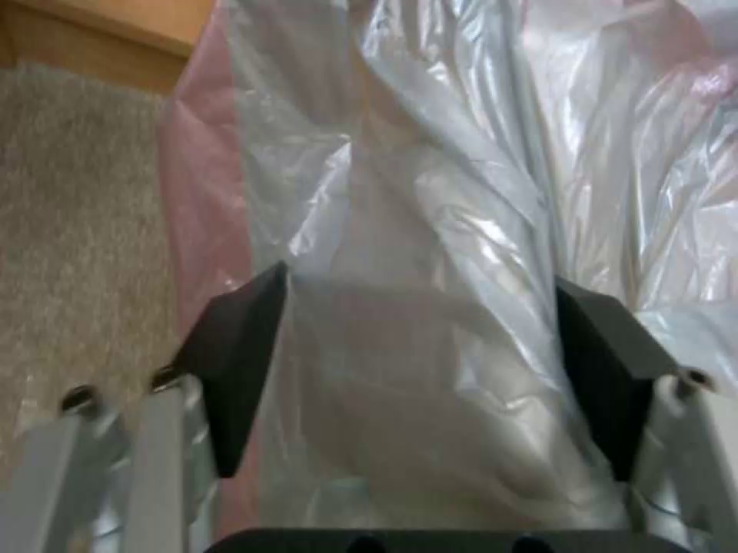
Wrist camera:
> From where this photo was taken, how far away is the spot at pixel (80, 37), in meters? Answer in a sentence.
From the viewpoint of this photo, the spot at pixel (80, 37) is 0.343 meters away.
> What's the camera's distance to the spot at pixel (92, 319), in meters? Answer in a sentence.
The distance from the camera to the spot at pixel (92, 319) is 0.326 meters.
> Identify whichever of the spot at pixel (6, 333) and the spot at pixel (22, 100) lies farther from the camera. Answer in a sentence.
Between the spot at pixel (6, 333) and the spot at pixel (22, 100), the one lying at greater depth is the spot at pixel (22, 100).
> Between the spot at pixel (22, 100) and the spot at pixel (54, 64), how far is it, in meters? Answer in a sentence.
The real-world distance between the spot at pixel (54, 64) and the spot at pixel (22, 100) is approximately 0.039 meters.
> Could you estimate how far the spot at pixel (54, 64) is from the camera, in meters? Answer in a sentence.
From where the picture was taken, the spot at pixel (54, 64) is about 0.362 meters away.
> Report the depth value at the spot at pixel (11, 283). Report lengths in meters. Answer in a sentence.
Seen from the camera, the spot at pixel (11, 283) lies at a depth of 0.309 meters.
